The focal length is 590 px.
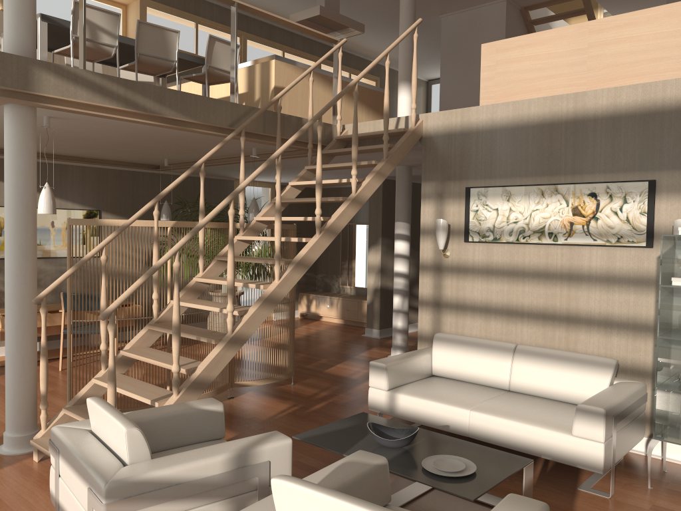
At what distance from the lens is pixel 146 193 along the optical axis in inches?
332

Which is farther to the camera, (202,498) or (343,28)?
(343,28)

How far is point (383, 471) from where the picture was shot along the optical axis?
2593 millimetres

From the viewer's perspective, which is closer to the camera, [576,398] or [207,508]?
[207,508]

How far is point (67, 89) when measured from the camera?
13.5 ft

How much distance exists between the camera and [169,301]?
15.9ft

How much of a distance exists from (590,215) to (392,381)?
1985 millimetres

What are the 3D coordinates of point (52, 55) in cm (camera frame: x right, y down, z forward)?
(-259, -180, 531)

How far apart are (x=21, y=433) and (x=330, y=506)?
316cm

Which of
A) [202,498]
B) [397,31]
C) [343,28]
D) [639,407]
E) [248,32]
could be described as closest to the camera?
[202,498]

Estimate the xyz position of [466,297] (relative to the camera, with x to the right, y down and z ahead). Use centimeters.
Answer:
(113, 38, 527)

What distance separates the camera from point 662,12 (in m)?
4.37

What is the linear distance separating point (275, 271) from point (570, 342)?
2.40 metres

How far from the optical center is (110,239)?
427 cm

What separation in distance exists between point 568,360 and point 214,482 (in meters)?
2.75

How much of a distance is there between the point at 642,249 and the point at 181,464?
11.5 ft

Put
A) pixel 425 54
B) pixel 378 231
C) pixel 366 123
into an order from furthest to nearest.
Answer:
pixel 425 54
pixel 378 231
pixel 366 123

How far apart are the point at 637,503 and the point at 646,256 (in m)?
1.73

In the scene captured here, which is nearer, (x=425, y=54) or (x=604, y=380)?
(x=604, y=380)

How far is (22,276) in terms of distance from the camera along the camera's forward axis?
408 cm

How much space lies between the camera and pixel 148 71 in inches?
233

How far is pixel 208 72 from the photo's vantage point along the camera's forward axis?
592 cm

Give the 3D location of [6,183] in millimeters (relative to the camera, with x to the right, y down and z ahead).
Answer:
(-2293, -490, 4046)
